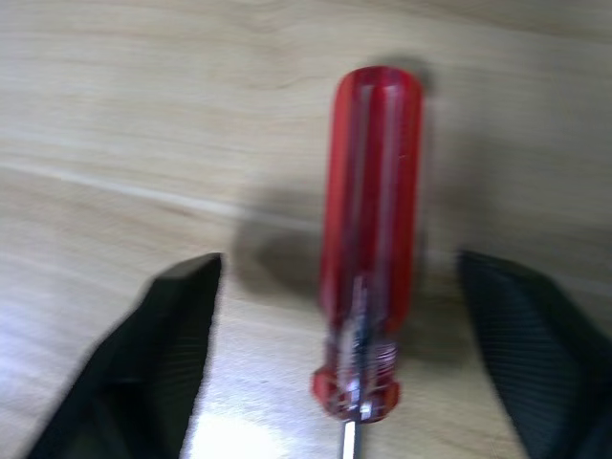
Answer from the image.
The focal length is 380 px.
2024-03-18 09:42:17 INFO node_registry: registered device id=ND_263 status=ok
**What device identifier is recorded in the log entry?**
ND_263

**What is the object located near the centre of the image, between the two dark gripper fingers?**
A screwdriver with a red handle

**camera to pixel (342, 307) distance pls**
About 9.3 centimeters.

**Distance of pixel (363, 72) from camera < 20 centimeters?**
Yes

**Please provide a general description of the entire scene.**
A screwdriver with a translucent red handle lies on a light, wood-grained surface, with its metal shaft pointing towards the bottom of the image. Two dark, blurred gripper fingers are visible at the lower left and lower right. Soft shadows fall on the surface, and a bright reflection appears near the bottom.

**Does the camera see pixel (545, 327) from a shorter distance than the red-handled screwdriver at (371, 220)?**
Yes

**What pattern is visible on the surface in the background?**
The surface displays a light brown wood-grain pattern.

